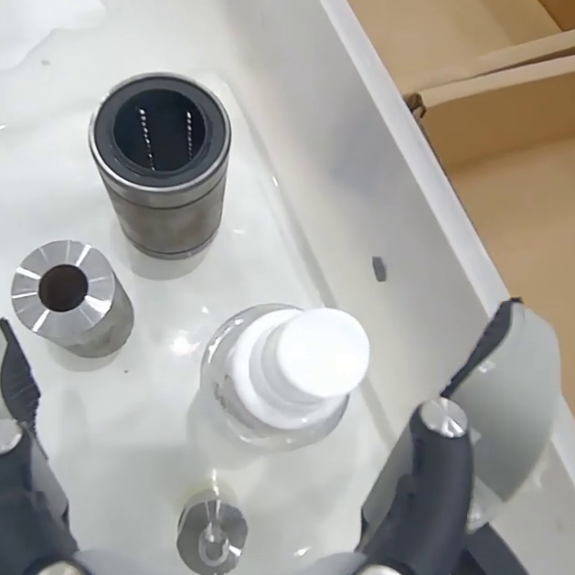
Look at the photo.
- The small metal stud at <212, 533> width? Give it in millimetres. Use a full sentence.
- The small metal stud at <212, 533> is roughly 25 mm across.
- Estimate depth: the bore at <68, 294>. Give it in millimetres. Use a full sentence.
- Relative to the camera, the bore at <68, 294> sits at a depth of 171 mm.
